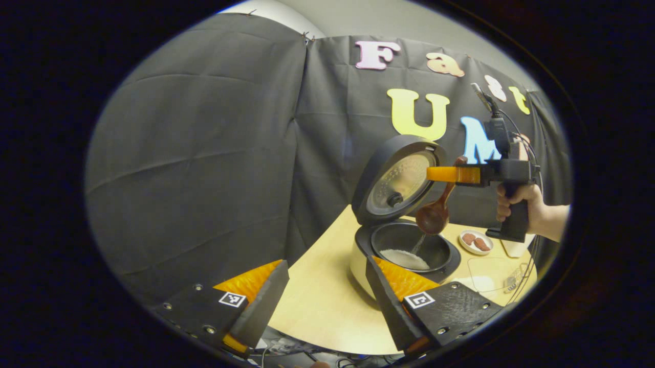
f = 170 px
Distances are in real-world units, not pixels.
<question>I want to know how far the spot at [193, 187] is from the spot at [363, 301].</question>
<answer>~76.2 cm</answer>
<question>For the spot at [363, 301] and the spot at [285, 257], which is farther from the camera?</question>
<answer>the spot at [285, 257]</answer>
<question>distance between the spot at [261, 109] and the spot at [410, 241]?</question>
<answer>~92.3 cm</answer>
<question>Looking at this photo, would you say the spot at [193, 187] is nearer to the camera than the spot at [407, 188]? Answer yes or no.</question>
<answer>no</answer>
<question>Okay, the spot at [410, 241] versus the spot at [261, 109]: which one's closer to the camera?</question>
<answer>the spot at [410, 241]</answer>
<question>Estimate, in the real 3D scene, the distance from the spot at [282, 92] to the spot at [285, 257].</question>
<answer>~122.0 cm</answer>
